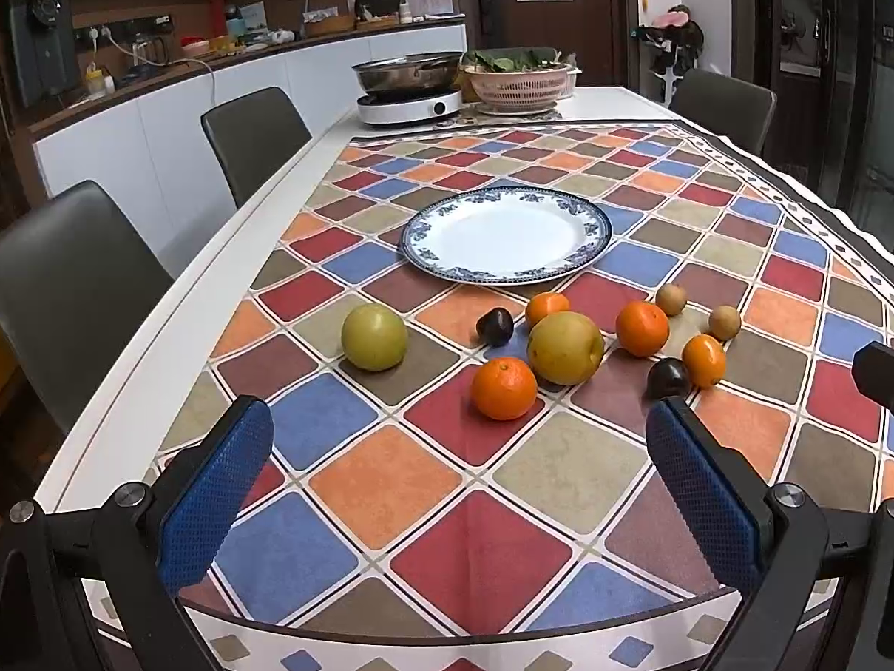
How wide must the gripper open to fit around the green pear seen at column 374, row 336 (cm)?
4.8 cm.
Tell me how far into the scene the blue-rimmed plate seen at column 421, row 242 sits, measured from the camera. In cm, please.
47.0 cm.
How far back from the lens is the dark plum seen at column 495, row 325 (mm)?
328 mm.
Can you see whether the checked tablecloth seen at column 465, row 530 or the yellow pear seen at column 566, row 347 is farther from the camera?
The yellow pear.
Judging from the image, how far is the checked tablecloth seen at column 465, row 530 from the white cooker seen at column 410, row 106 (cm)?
88.8 cm.
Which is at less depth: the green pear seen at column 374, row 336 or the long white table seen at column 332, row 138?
The green pear.
